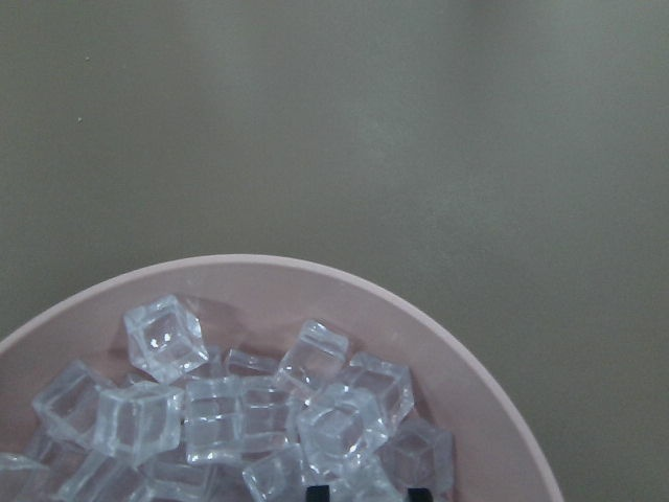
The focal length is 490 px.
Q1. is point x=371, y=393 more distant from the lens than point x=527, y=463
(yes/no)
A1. Yes.

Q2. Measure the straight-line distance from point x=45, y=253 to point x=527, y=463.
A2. 26.6 centimetres.

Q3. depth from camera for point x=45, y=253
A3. 27.6 centimetres.

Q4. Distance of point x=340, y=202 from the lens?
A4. 30.3 centimetres.

